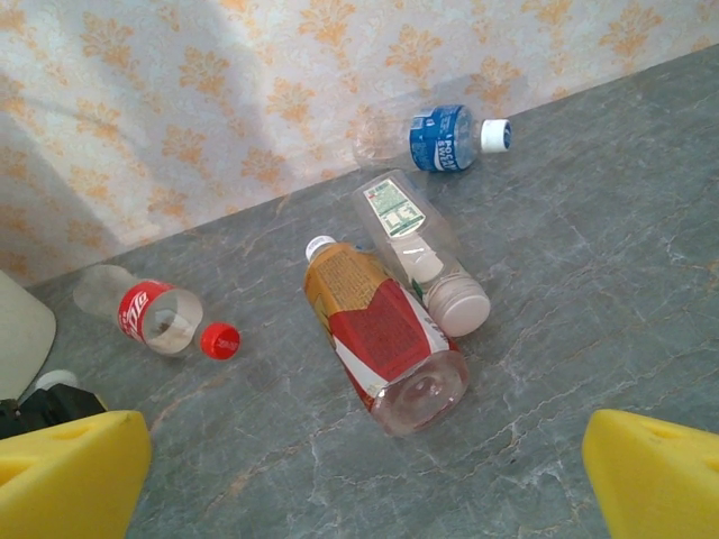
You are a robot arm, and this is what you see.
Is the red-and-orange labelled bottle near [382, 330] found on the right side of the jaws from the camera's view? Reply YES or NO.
YES
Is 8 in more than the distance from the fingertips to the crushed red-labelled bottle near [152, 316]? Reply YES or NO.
NO
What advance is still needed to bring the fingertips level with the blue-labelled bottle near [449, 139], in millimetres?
354 mm
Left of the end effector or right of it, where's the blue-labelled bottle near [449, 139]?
Right
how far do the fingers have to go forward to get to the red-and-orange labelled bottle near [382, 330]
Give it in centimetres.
15.9 cm
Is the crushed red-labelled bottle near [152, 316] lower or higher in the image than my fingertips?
Higher
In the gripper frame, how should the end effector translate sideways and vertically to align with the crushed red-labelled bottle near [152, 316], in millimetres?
Left 188 mm, down 137 mm
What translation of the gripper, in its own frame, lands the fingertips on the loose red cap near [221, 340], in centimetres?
Left 11.9 cm, down 14.3 cm, forward 23.2 cm
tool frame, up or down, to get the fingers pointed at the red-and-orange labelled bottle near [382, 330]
Down
